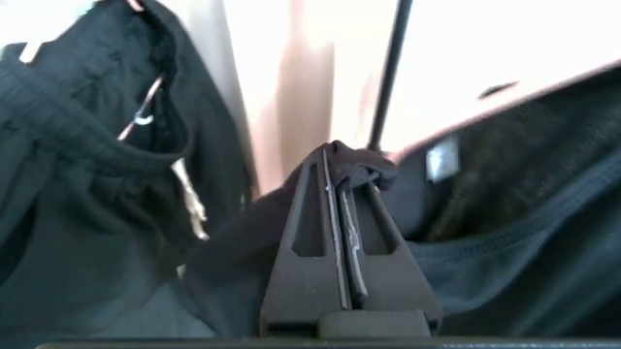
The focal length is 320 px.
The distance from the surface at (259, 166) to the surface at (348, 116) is 241mm.
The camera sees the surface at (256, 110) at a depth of 620mm.
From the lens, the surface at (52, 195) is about 230mm away.
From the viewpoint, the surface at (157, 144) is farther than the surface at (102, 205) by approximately 99mm.
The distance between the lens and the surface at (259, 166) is 708mm.
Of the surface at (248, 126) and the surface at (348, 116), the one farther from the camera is the surface at (348, 116).
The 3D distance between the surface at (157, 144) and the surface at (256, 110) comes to 272mm.
